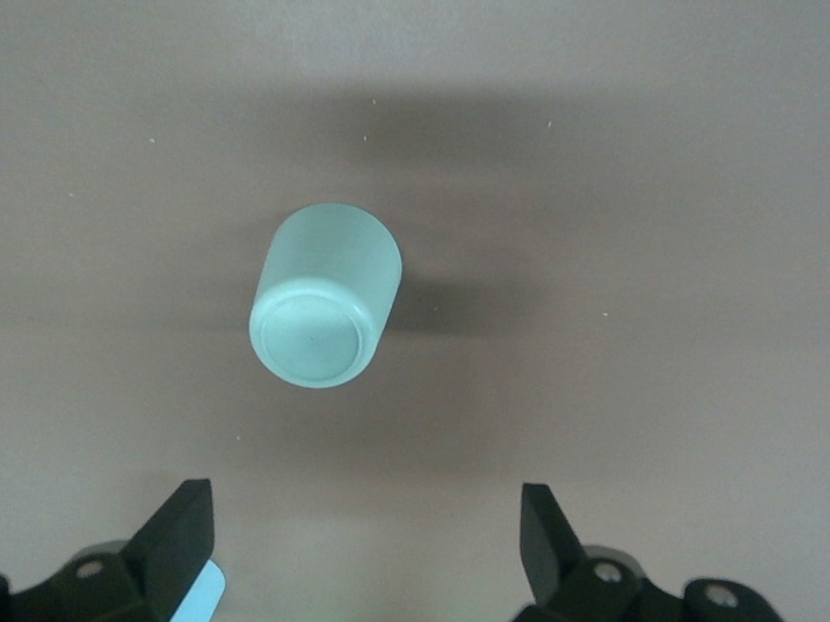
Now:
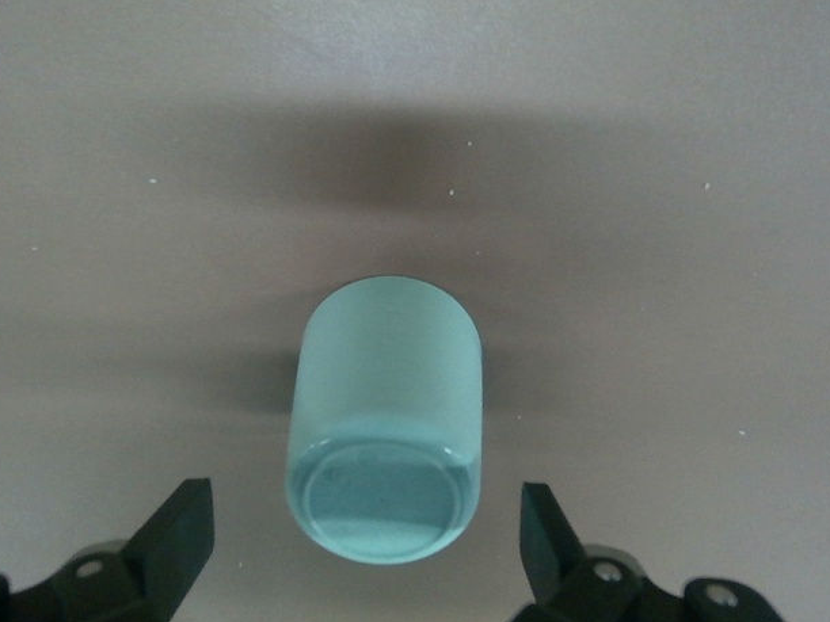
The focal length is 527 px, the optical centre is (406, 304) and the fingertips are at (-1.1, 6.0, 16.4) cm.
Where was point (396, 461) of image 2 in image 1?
[321, 312]
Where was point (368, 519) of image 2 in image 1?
[304, 353]
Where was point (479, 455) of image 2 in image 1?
[383, 319]
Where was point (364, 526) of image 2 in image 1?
[302, 357]
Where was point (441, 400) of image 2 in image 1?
[356, 279]
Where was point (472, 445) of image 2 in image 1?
[377, 309]
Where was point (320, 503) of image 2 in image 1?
[271, 340]
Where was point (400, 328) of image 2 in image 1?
[333, 232]
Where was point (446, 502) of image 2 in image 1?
[354, 342]
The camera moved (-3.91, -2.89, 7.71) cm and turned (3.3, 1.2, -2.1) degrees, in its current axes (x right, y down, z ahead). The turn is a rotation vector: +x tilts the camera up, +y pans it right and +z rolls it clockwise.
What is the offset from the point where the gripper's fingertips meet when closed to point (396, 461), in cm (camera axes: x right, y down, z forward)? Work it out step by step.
Match in image 1: (321, 312)
Lens distortion: small
Corrected for the turn = (321, 312) rotated by (-3.3, -1.2, 2.1) degrees = (309, 339)
Disparity in y = 339 − 461 = -122 px
Pixels from centre = 339 − 304 = 35 px
Depth = (focal length × move down − pixels from centre × move ahead) / disparity = (527 × (-2.89) − 35 × 7.71) / (-122) = (-1523.03 − 269.85) / (-122) = -1792.88 / (-122) = 14.7 cm
Right of the camera = (x − centre x) × depth / focal length = (396 − 406) × 14.7 / 527 = -0.3 cm
Down from the camera = (y − centre y) × depth / focal length = (461 − 304) × 14.7 / 527 = 4.4 cm
Offset = (right, down, depth) − fingertips = (-0.3, 4.4, 14.7) − (-1.1, 6.0, 16.4) = (0.8, -1.6, -1.7) cm
If I closed now, would that point be between the fingertips? maybe
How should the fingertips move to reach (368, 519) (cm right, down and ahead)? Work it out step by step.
Match in image 1: (304, 353)
Lens distortion: small
Corrected for the turn = (304, 353) rotated by (-3.3, -1.2, 2.1) degrees = (289, 380)
Disparity in y = 380 − 519 = -139 px
Pixels from centre = 380 − 304 = 76 px
Depth = (focal length × move down − pixels from centre × move ahead) / disparity = (527 × (-2.89) − 76 × 7.71) / (-139) = (-1523.03 − 585.96) / (-139) = -2108.99 / (-139) = 15.2 cm
Right of the camera = (x − centre x) × depth / focal length = (368 − 406) × 15.2 / 527 = -1.1 cm
Down from the camera = (y − centre y) × depth / focal length = (519 − 304) × 15.2 / 527 = 6.2 cm
Offset = (right, down, depth) − fingertips = (-1.1, 6.2, 15.2) − (-1.1, 6.0, 16.4) = (0.0, 0.2, -1.2) cm
If I closed now, would that point be between the fingertips? yes
